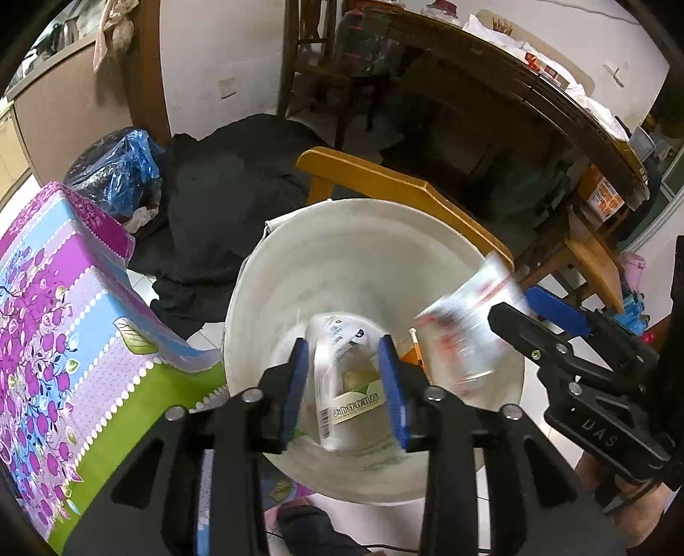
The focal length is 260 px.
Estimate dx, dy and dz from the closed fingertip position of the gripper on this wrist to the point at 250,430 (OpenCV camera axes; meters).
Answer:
(-0.028, 0.009, -0.064)

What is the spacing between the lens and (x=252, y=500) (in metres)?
0.042

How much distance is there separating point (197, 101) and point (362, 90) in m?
0.899

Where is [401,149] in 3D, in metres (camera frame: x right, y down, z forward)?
(0.240, -0.561, 0.979)

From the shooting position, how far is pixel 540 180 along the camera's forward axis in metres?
0.867

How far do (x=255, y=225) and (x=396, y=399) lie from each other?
2.202 feet

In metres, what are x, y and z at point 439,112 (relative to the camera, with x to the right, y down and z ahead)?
(0.370, -0.664, 0.808)

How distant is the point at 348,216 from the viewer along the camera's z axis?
22.5cm

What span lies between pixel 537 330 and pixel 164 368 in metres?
0.236

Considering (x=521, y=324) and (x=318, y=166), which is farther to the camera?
(x=318, y=166)

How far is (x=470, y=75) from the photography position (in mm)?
405

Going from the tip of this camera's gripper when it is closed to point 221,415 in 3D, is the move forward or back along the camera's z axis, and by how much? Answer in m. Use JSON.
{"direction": "back", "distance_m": 0.062}

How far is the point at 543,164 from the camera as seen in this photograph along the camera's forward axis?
474 millimetres

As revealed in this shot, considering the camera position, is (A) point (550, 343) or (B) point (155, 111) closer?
(A) point (550, 343)

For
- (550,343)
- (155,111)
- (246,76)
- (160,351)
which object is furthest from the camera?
(246,76)

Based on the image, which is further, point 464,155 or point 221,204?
point 464,155

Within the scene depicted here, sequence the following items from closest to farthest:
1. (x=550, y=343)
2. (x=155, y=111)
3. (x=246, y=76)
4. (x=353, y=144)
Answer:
(x=550, y=343) < (x=155, y=111) < (x=246, y=76) < (x=353, y=144)

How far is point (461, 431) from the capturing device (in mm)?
61

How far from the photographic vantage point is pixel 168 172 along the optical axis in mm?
692

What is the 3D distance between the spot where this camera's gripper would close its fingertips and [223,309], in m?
0.641

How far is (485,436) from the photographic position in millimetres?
62

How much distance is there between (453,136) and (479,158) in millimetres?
132

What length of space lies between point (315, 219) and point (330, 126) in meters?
1.393

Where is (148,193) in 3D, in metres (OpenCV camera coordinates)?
(-0.719, -0.330, 0.719)

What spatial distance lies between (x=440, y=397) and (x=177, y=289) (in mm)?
778

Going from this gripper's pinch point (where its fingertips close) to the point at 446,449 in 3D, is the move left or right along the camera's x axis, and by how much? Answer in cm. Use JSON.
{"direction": "right", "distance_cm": 2.7}

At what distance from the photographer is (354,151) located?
3.975 feet
